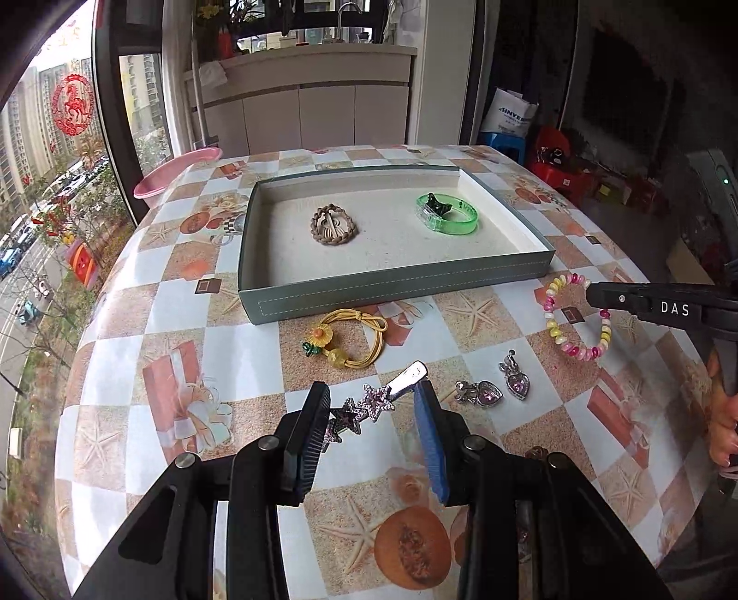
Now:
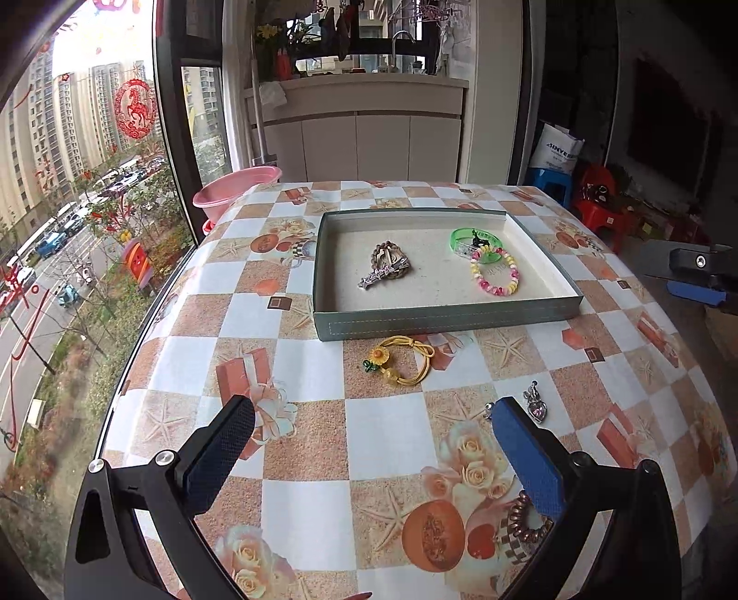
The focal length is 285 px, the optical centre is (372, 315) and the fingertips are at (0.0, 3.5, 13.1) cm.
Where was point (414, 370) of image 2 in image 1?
[365, 348]
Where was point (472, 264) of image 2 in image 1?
[426, 222]
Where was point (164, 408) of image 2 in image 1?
[96, 425]
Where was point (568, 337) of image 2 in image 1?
[541, 297]
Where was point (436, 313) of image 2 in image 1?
[385, 278]
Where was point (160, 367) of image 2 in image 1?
[90, 377]
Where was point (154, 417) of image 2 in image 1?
[88, 436]
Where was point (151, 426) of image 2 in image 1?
[87, 447]
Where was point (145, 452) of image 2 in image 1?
[85, 478]
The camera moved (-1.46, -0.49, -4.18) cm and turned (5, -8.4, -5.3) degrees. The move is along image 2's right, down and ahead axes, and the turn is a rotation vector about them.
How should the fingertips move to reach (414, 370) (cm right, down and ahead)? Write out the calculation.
In image 1: (365, 348)
Lens distortion: too large to triangulate
Depth ~ 23.9 cm
Right of the camera = (x - centre x) * depth / focal length = (414 - 372) * 23.9 / 285 = 3.5 cm
Down from the camera = (y - centre y) * depth / focal length = (370 - 315) * 23.9 / 285 = 4.6 cm
Offset = (right, down, depth) - fingertips = (3.5, 4.6, 23.9) - (0.0, 3.5, 13.1) = (3.5, 1.1, 10.8) cm
Would the fingertips close on that exact spot? no
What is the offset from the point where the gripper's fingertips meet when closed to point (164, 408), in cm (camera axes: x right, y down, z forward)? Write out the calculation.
In image 1: (96, 425)
Lens distortion: too large to triangulate
Depth ~ 19.0 cm
Right of the camera ~ -18.1 cm
Down from the camera ~ 8.1 cm
Offset = (right, down, depth) - fingertips = (-18.1, 8.1, 19.0) - (0.0, 3.5, 13.1) = (-18.1, 4.6, 5.9) cm
Would the fingertips close on that exact spot? no
